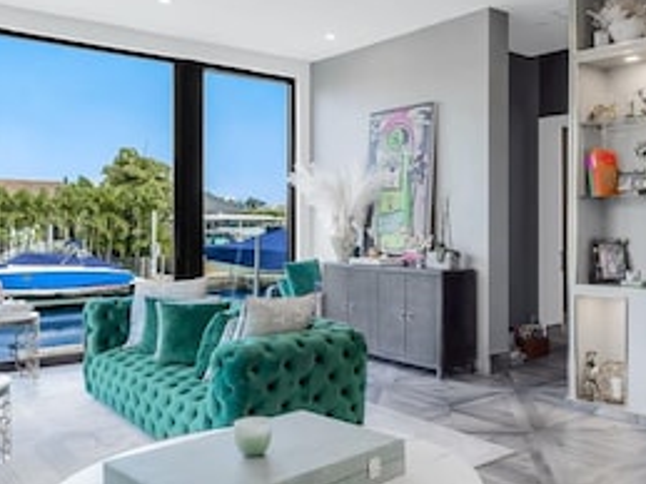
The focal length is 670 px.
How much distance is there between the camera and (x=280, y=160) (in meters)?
7.45

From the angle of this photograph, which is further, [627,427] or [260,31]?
[260,31]

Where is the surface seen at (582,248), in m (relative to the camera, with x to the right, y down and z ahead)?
(1.80, 0.04, 4.42)

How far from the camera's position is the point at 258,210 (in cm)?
729

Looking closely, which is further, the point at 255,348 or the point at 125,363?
the point at 125,363

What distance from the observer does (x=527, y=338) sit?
5873 mm

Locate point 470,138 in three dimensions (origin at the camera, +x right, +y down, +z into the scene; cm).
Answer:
(127, -87, 552)

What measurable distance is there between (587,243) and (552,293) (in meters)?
2.45

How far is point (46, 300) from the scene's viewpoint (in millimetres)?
6279

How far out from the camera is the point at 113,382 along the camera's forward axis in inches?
169

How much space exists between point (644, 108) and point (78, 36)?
478 cm

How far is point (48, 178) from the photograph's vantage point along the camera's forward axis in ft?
20.2

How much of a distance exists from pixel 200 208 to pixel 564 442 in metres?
4.36

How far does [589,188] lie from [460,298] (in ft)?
4.83

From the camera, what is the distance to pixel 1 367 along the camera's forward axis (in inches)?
229

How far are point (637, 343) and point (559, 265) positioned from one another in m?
2.66

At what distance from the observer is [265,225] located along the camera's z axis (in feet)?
24.1

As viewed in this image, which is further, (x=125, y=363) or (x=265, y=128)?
(x=265, y=128)

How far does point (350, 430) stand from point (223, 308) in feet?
8.14

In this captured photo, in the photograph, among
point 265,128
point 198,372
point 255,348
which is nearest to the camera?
point 255,348

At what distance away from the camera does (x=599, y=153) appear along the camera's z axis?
4353 millimetres

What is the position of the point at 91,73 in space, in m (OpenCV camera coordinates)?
(-2.10, -1.56, 6.44)

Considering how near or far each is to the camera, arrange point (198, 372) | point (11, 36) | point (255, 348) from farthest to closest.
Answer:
point (11, 36), point (198, 372), point (255, 348)
